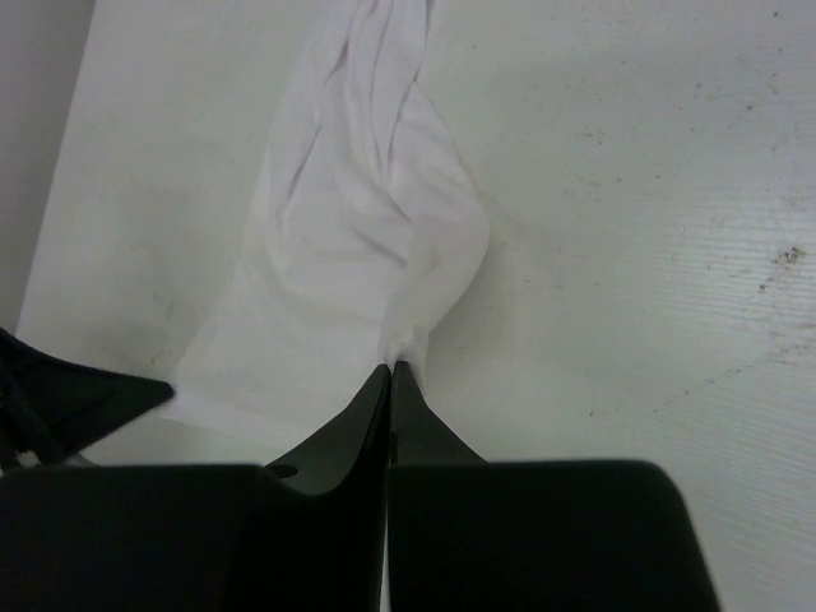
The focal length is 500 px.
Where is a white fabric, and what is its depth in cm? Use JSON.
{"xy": [366, 239], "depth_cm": 34.8}
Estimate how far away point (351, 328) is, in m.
0.34
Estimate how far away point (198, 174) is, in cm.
45.5
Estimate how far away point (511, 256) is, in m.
0.29
